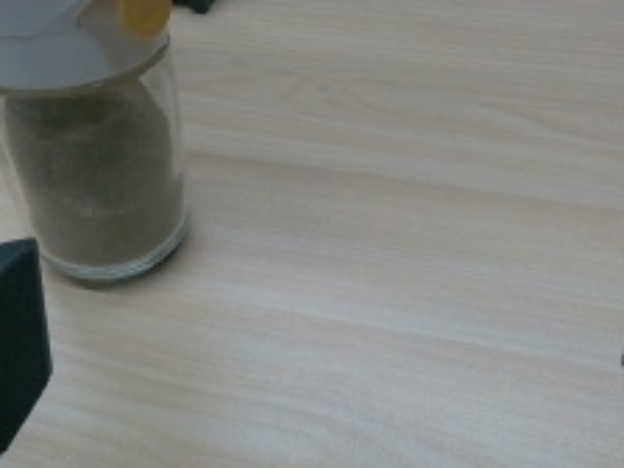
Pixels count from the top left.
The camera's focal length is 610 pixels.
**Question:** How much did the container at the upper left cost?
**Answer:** Can't tell from the photo

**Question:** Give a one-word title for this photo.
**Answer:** Jar

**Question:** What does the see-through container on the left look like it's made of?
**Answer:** Clear glass, or possibly plastic

**Question:** distance from camera to the bottle at (x=68, y=62)? Round it. Answer in a sentence.
**Answer:** It's roughly 5 inches from the lens.

**Question:** What is the range offset of the surface at (x=474, y=188) behind the surface at (x=204, y=466)? Round it. Answer in a sentence.
**Answer:** The surface at (x=474, y=188) is 3 inches farther back.

